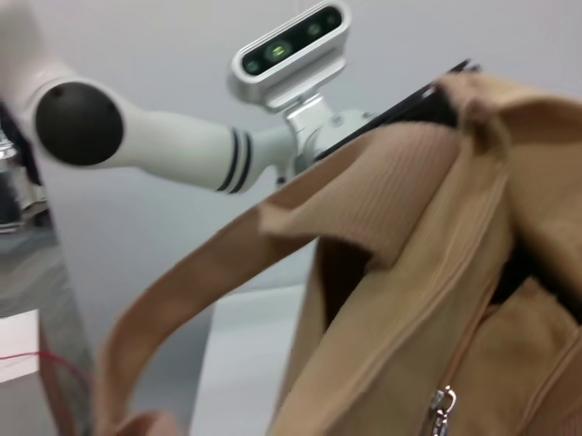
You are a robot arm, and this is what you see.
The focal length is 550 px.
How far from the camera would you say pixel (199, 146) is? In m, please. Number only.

0.443

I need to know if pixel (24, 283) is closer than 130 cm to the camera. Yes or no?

no

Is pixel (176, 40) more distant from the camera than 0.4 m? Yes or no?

yes

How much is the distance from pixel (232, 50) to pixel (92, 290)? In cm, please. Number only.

41.4

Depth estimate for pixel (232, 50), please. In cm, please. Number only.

77.1

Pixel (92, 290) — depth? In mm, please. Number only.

841

